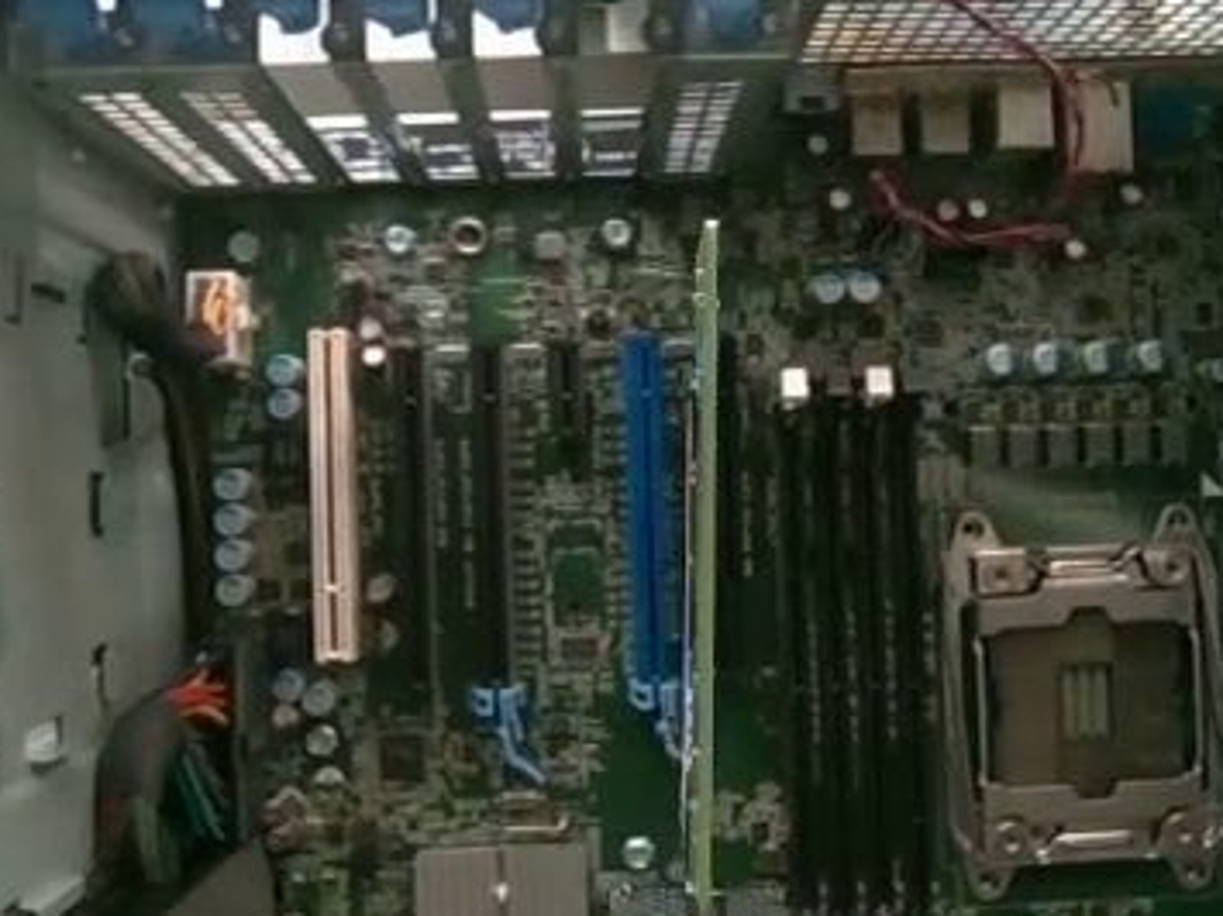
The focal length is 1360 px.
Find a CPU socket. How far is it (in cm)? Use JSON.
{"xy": [1086, 714], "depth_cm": 36.0}
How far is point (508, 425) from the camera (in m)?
0.359
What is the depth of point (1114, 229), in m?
0.370
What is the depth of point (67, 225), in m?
0.289
